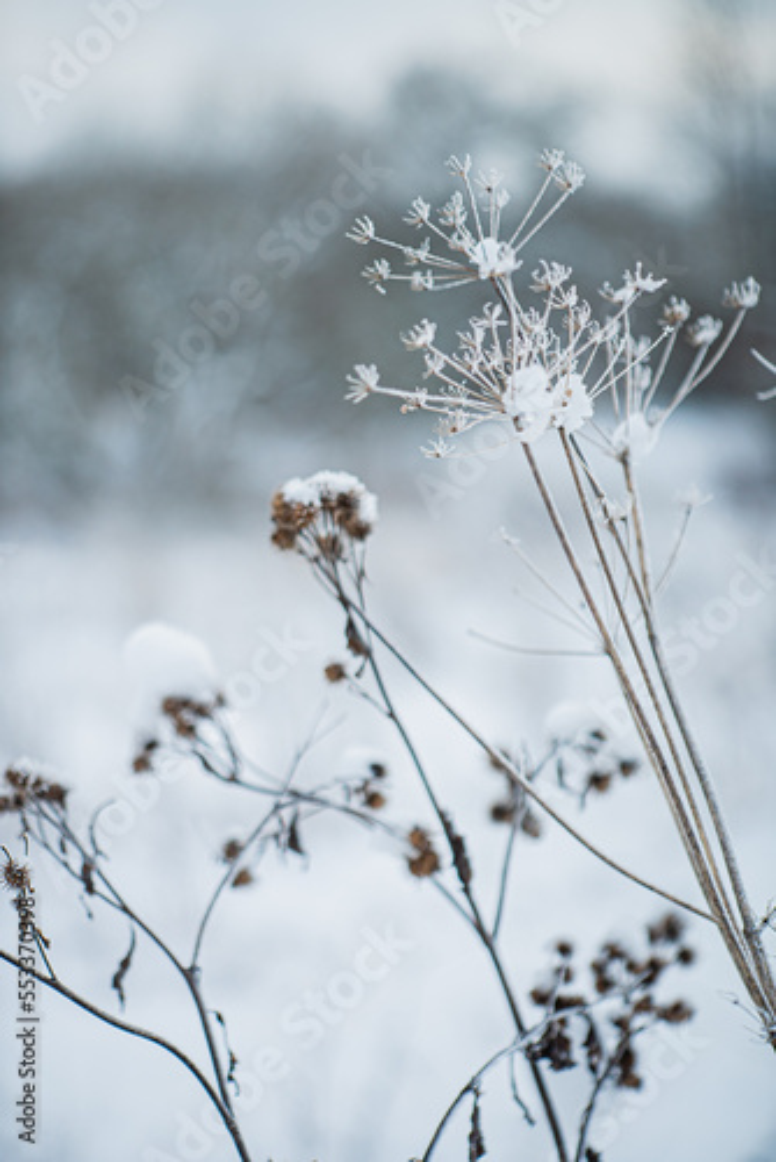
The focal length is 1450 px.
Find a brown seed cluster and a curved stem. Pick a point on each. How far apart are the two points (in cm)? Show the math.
Brown seed cluster: pixel (623, 1009), depth ≈ 38.6 cm
Curved stem: pixel (521, 777), depth ≈ 31.6 cm
Gap across the image ≈ 7.9 cm
Depth gap = 38.6 - 31.6 = 7.0 cm
Total distance = √(gap across the image² + depth gap²) = √(7.9² + 7.0²) = 10.6 cm
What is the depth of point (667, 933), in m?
0.397
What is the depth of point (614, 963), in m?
0.397
